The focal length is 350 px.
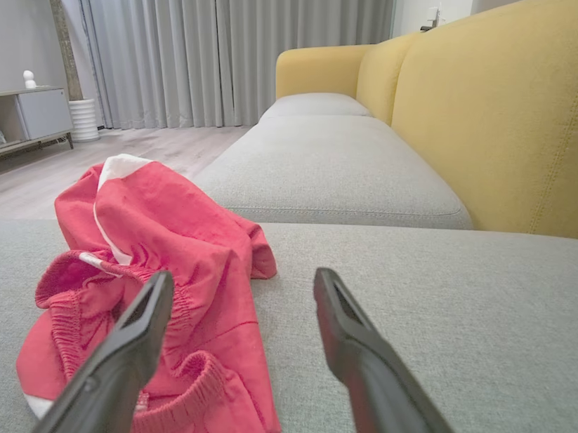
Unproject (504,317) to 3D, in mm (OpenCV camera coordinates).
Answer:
(165, 79, 281)

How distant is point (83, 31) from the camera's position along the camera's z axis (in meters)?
3.482

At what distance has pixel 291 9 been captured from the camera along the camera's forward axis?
11.091 ft

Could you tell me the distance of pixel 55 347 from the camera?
0.608ft

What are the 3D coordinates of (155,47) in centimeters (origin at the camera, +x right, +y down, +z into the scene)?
(-135.5, -172.1, 353.0)

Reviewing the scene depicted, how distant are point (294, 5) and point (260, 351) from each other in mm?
3740

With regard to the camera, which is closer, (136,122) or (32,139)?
(32,139)

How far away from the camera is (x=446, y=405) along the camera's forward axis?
0.204 m

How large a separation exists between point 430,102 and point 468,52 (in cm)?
22.4

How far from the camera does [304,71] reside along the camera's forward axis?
279.8 centimetres

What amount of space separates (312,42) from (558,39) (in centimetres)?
321.3

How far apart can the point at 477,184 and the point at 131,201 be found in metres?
0.680

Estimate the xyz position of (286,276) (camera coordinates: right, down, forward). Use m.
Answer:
(-0.002, 0.056, 0.318)

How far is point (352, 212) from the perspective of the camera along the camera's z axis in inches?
24.62

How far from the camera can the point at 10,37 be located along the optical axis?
8.373 ft

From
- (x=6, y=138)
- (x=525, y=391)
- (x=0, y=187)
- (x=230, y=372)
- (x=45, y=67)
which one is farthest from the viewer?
(x=45, y=67)

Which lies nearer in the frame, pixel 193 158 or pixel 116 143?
pixel 193 158

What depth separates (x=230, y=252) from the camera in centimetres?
23.0

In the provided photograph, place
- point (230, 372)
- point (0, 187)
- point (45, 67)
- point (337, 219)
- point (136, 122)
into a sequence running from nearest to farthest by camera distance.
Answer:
point (230, 372) < point (337, 219) < point (0, 187) < point (45, 67) < point (136, 122)

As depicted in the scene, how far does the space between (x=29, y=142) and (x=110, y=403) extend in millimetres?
3004

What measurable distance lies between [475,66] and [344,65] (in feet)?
6.688

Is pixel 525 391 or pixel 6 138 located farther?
pixel 6 138

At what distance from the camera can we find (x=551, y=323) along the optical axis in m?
0.279
